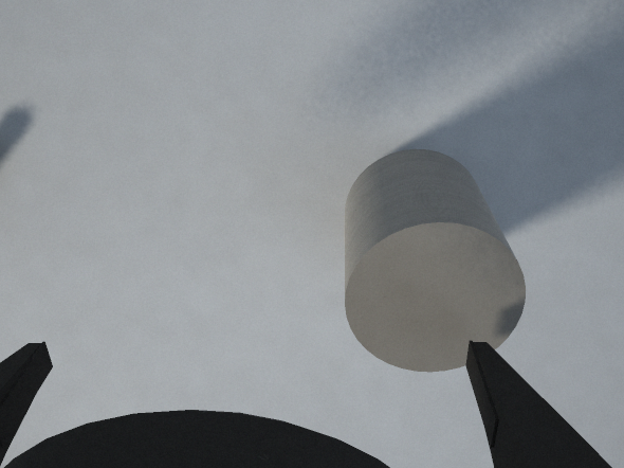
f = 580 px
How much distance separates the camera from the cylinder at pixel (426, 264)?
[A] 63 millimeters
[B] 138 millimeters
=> [B] 138 millimeters
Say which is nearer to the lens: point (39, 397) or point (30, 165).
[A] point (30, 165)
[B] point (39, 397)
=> [A] point (30, 165)
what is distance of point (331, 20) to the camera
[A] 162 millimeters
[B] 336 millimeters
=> [A] 162 millimeters
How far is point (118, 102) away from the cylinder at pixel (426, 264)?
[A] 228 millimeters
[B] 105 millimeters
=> [B] 105 millimeters
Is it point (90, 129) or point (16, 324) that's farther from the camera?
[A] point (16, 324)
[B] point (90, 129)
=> [A] point (16, 324)
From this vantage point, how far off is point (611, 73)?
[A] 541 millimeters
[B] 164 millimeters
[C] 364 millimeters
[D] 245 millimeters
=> [B] 164 millimeters
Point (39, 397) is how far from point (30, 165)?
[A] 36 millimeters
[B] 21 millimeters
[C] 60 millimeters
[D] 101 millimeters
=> [D] 101 millimeters
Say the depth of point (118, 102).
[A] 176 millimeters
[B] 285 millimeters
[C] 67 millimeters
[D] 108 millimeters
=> [A] 176 millimeters
